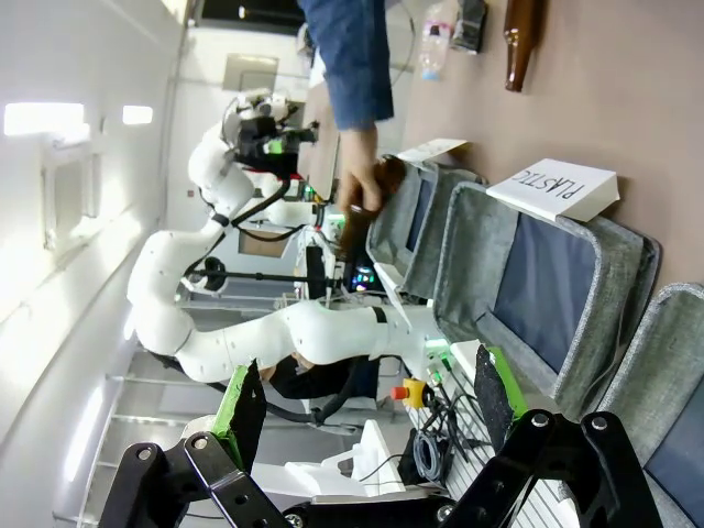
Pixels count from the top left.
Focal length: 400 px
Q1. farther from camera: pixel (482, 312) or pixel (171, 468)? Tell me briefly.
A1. Pixel (482, 312) sits farther back.

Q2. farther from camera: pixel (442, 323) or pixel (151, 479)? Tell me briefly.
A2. Pixel (442, 323) sits farther back.

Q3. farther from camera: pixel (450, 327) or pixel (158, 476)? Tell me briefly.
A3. Pixel (450, 327) sits farther back.

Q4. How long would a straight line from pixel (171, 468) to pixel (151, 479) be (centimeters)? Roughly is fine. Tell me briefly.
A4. Just about 1 centimetre.

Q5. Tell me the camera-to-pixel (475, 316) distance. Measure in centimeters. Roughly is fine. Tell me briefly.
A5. Around 55 centimetres.

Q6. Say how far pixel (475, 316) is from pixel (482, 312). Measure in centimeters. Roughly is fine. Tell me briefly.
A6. Estimated: 1 centimetre.

